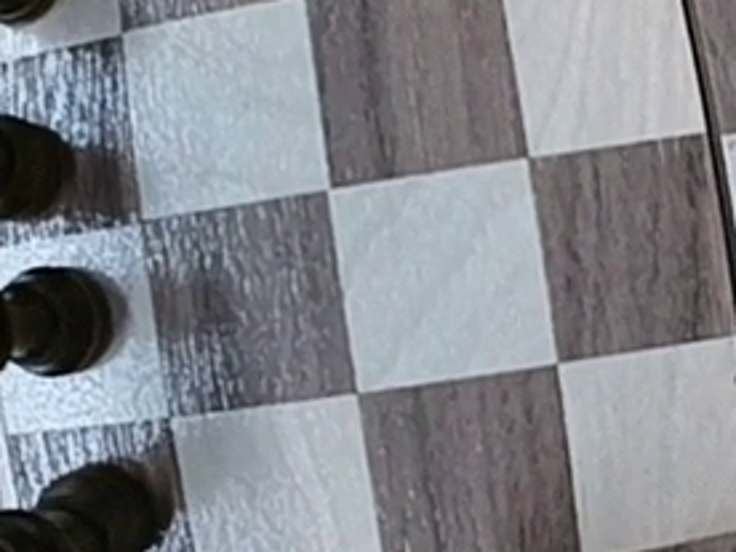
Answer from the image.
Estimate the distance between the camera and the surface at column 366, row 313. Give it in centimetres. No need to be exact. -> 13 centimeters
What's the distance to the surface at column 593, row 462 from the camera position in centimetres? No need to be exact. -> 13 centimeters
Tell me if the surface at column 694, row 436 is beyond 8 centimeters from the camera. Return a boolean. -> true
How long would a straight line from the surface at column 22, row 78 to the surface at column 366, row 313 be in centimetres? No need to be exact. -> 7 centimeters
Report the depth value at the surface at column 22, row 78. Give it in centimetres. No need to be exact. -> 14 centimeters
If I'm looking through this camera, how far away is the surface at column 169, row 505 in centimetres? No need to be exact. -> 14 centimeters
